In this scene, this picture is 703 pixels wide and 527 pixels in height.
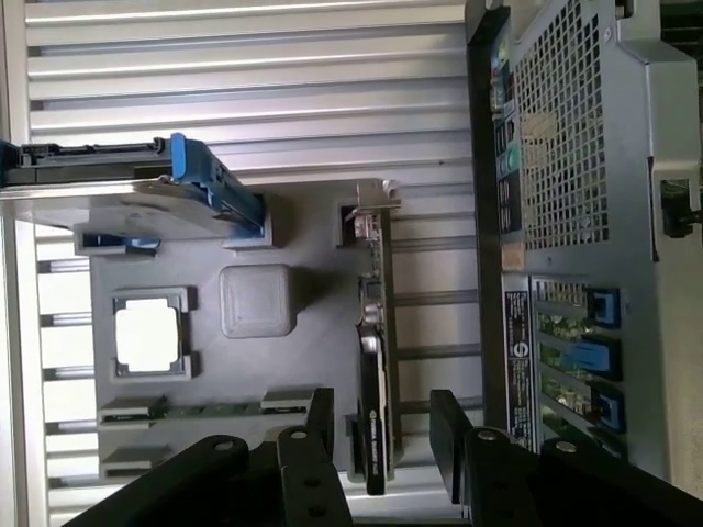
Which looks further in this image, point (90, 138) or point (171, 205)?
point (90, 138)

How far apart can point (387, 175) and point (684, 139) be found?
196 mm

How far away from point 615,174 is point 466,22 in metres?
0.20

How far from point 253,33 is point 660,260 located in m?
0.30

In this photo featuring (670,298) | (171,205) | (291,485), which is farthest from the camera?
(171,205)

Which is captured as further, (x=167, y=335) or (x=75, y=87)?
(x=75, y=87)

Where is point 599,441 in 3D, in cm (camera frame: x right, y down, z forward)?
(10.6, 7.4, 18.2)

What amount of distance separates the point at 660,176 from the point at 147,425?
306mm

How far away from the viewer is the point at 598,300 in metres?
0.18

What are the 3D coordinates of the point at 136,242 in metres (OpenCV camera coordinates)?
(-0.149, -0.018, 0.300)

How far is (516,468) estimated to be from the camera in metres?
0.09

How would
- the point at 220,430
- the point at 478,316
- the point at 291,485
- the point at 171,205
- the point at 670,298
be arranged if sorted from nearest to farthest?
the point at 291,485 < the point at 670,298 < the point at 171,205 < the point at 220,430 < the point at 478,316

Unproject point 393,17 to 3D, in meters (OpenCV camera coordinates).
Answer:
(0.032, -0.186, 0.317)

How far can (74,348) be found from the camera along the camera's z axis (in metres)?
0.32

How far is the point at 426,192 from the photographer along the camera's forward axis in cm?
31.8

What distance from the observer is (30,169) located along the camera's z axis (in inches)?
6.31

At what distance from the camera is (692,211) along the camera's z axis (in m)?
0.14

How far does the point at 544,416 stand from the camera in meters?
0.28

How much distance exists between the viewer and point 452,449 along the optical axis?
0.369 ft

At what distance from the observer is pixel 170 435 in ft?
0.99

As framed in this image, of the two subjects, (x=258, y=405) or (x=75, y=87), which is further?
(x=75, y=87)

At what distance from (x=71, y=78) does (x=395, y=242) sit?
27.1cm

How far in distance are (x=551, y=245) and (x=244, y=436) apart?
0.23m
